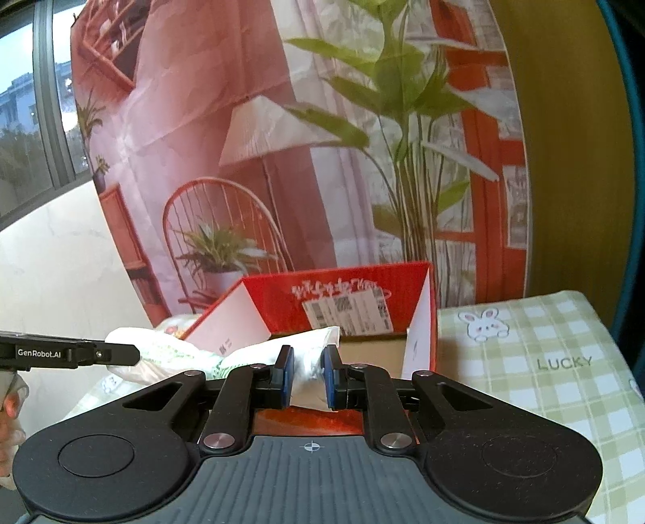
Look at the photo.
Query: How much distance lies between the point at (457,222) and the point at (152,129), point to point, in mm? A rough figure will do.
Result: 787 millimeters
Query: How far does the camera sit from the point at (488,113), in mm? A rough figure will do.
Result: 380 millimeters
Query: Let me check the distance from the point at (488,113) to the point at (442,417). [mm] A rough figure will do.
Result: 518 millimeters
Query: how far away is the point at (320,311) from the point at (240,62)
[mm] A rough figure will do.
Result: 530 millimeters
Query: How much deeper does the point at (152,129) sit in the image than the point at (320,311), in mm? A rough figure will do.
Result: 187 millimeters
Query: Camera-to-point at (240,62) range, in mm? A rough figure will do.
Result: 496 millimeters
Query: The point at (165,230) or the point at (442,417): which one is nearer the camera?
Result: The point at (442,417)
